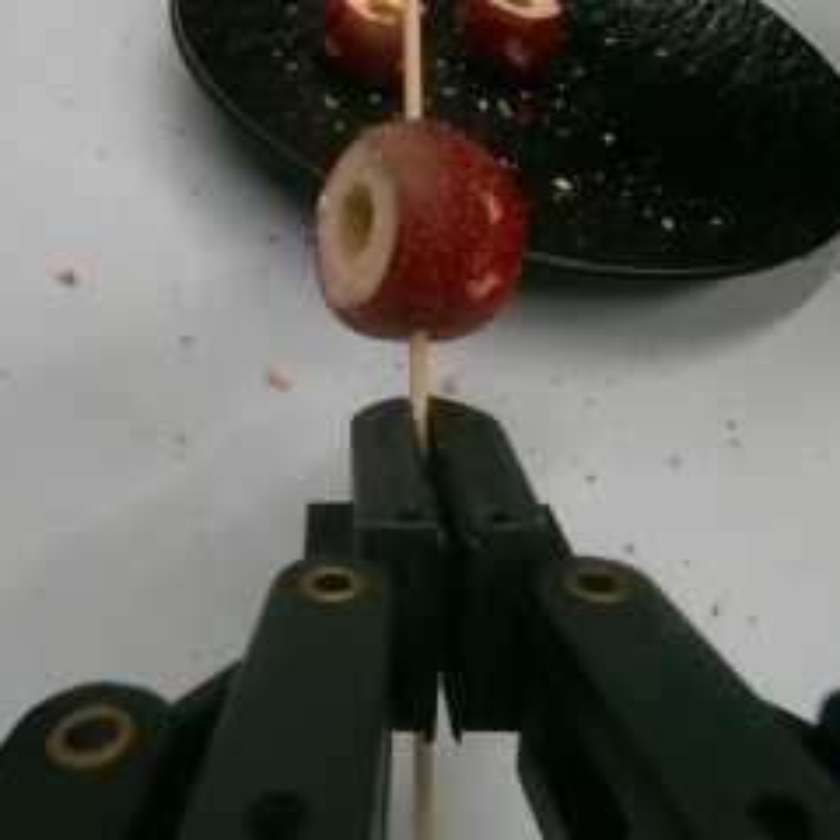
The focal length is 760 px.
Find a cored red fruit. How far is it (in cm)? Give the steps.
Location: (418, 236)
Edge pixels: (415, 326), (427, 119)
Apparent span = √((427 - 415)² + (326 - 119)²) = 207 px
True span ≈ 2.3 cm
Distance = focal length × true span / apparent span = 760 × 2.3 / 207 = 8.4 cm
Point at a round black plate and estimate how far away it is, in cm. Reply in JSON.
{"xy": [680, 145], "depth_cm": 22.6}
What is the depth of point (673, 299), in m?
0.20
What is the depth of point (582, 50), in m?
0.25
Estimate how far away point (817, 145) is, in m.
0.22
